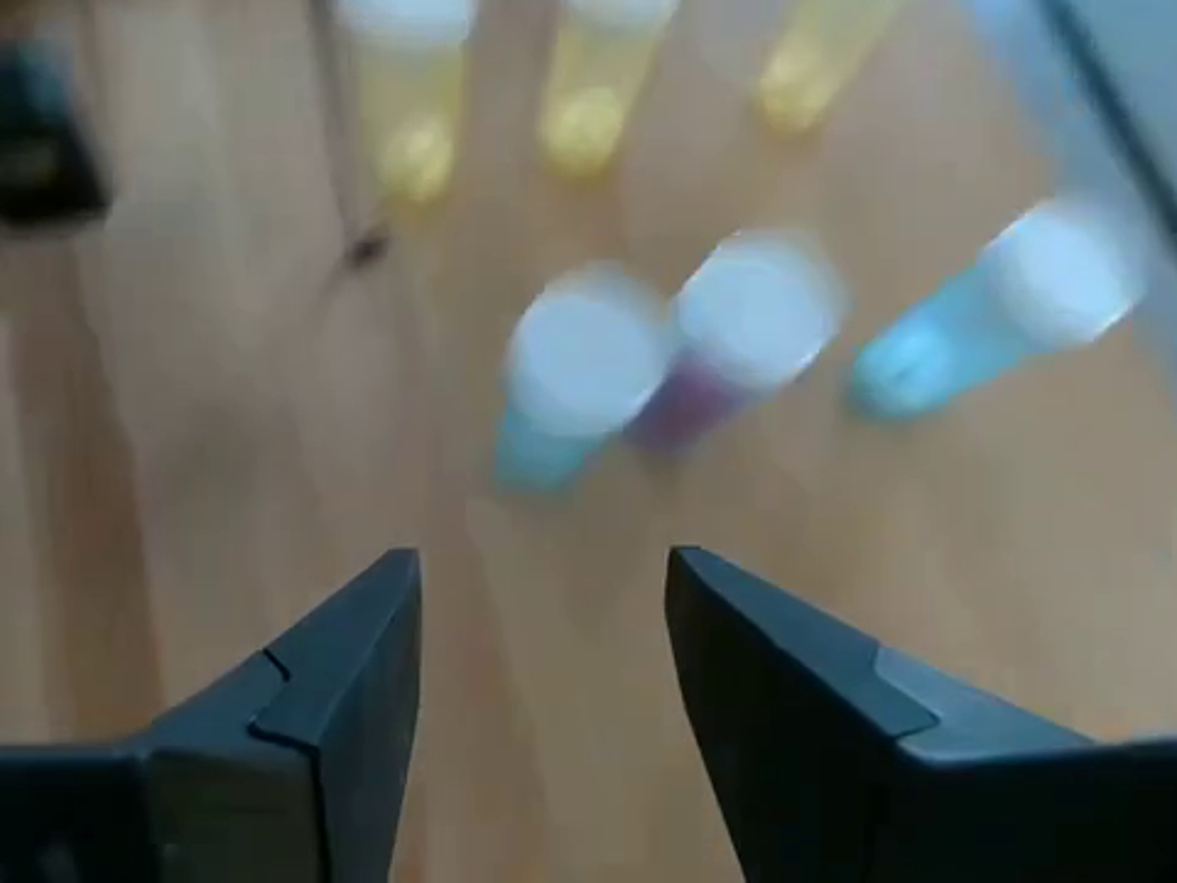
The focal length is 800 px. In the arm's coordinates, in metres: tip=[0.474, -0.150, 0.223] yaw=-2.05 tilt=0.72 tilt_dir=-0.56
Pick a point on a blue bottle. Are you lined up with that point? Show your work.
Blue bottle: at (1045, 293)
Going straight down, the gripper lands at: (503, 642)
Gap right in the picture ≈ 0.098 m
Gap up in the picture ≈ 0.057 m
Picture right, in the arm's axes = (cos(yaw), sin(yaw)) = (cos(-2.05), sin(-2.05)) = (-0.461, -0.887)
Picture up, in the arm's axes = (-sin(yaw), cos(yaw)) = (0.887, -0.461)
Move = gap right × picture right + gap up × picture up = 0.098 × (-0.461, -0.887) + 0.057 × (0.887, -0.461) = (0.005, -0.113) m
Goal = tip + move = (0.474, -0.150) + (0.005, -0.113) = (0.479, -0.263) m
Length of the move = √(0.005² + (-0.113)²) = 0.113 m
Lined up (within 0.02 m)? 0.113 ≥ 0.02, so no
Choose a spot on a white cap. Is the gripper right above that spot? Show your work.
White cap: at (763, 302)
Going straight down, the gripper lands at: (503, 642)
Gap right in the picture ≈ 0.042 m
Gap up in the picture ≈ 0.052 m
Picture right, in the arm's axes = (cos(yaw), sin(yaw)) = (cos(-2.05), sin(-2.05)) = (-0.461, -0.887)
Picture up, in the arm's axes = (-sin(yaw), cos(yaw)) = (0.887, -0.461)
Move = gap right × picture right + gap up × picture up = 0.042 × (-0.461, -0.887) + 0.052 × (0.887, -0.461) = (0.027, -0.061) m
Goal = tip + move = (0.474, -0.150) + (0.027, -0.061) = (0.501, -0.211) m
Length of the move = √(0.027² + (-0.061)²) = 0.067 m
Lined up (within 0.02 m)? 0.067 ≥ 0.02, so no
